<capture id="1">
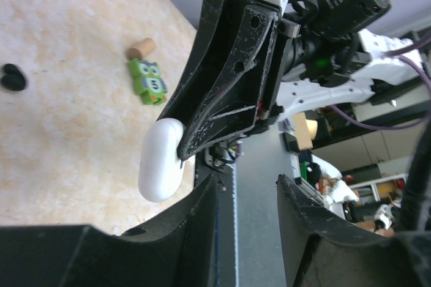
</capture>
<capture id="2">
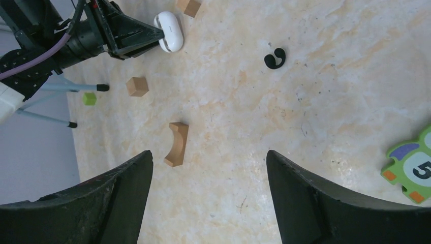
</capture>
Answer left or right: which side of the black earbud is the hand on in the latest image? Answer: left
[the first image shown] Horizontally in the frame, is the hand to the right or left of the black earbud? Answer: right
